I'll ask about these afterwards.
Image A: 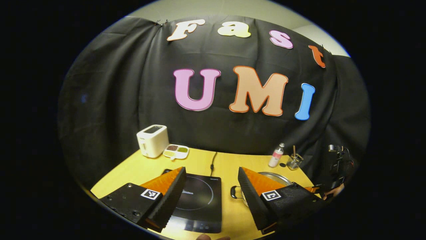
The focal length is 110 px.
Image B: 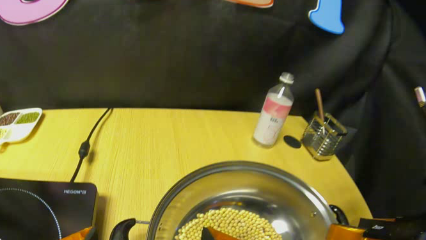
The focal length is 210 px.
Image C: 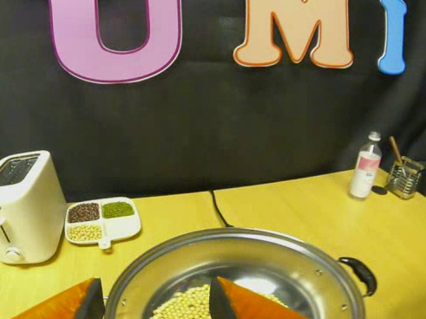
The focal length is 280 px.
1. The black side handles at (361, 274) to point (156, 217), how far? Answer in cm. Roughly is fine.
43 centimeters
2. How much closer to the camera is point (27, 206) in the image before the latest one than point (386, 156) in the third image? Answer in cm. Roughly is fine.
67 centimeters
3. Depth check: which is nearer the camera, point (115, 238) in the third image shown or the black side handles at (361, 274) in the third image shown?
the black side handles at (361, 274) in the third image shown
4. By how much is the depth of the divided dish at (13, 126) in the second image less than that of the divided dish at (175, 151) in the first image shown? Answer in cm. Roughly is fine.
30 centimeters
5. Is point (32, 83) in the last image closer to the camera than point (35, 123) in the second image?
no
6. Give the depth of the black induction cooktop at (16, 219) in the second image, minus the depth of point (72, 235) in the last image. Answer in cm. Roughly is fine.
-32 centimeters
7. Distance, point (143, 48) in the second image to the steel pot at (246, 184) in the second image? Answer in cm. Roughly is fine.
38 centimeters
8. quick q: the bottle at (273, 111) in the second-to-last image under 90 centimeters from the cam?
yes
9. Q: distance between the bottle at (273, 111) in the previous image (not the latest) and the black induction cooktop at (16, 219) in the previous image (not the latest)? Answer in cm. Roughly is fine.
49 centimeters
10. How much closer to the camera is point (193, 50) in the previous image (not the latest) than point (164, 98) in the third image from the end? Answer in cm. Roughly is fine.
20 centimeters
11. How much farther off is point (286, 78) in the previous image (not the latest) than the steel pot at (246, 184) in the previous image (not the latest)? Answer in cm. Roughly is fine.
10 centimeters
